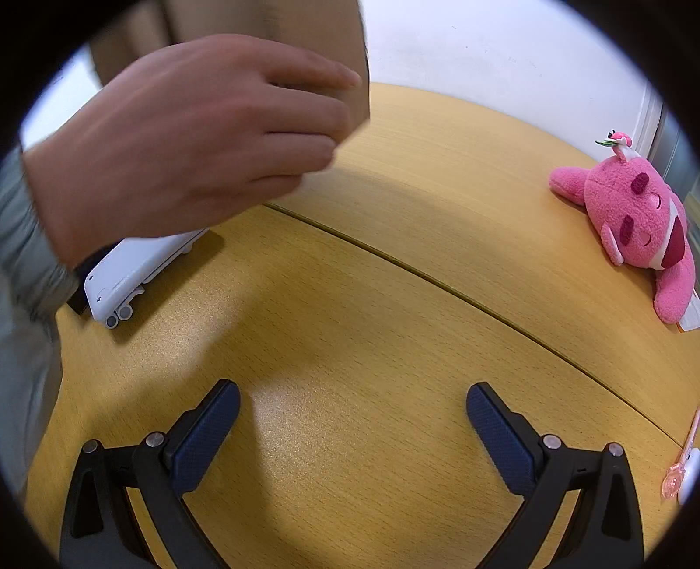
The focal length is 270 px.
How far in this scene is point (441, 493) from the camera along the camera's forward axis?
10.0 cm

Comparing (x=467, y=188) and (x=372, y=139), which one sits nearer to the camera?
(x=467, y=188)

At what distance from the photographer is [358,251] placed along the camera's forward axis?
193 mm

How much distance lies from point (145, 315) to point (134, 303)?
2.1 cm

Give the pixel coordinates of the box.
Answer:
[280,26]

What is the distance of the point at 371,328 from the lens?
155 millimetres

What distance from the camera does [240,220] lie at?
220 mm

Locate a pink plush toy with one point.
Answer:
[634,223]

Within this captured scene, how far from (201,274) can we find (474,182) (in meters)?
0.295

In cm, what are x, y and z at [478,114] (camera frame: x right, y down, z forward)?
(33.0, -49.0, 51.5)

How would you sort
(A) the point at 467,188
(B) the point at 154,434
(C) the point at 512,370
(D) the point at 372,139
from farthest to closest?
(D) the point at 372,139
(A) the point at 467,188
(C) the point at 512,370
(B) the point at 154,434

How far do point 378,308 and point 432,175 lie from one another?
0.196 meters

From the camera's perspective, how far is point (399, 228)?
0.209 metres

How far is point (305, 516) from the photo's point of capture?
9.5 centimetres

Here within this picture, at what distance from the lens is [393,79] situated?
2.331 ft

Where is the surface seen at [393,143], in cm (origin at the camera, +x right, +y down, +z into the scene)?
(5.8, -22.4, 32.6)

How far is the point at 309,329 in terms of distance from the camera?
6.10 inches

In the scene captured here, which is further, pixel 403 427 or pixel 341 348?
pixel 341 348

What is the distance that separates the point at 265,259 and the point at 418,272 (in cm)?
11.1

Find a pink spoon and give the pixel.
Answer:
(677, 468)
